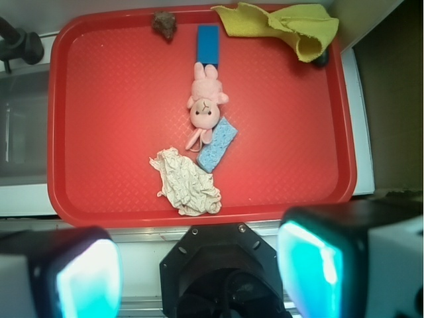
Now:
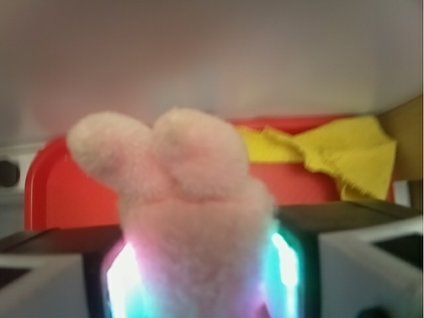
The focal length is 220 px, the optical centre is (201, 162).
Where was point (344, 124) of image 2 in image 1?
[299, 5]
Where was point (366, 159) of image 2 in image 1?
[315, 27]
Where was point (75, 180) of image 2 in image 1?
[92, 50]
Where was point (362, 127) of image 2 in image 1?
[314, 9]
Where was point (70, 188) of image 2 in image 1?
[87, 56]
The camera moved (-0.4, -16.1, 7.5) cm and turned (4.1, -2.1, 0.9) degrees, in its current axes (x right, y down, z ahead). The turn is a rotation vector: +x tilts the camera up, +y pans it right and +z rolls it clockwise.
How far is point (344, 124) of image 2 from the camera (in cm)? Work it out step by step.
Same point in image 1: (299, 5)
Lens distortion: too large to triangulate
Depth by eye ~ 22.2 cm
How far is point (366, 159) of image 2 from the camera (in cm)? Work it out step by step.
Same point in image 1: (315, 27)
Lens distortion: too large to triangulate
Depth by eye ~ 20.7 cm
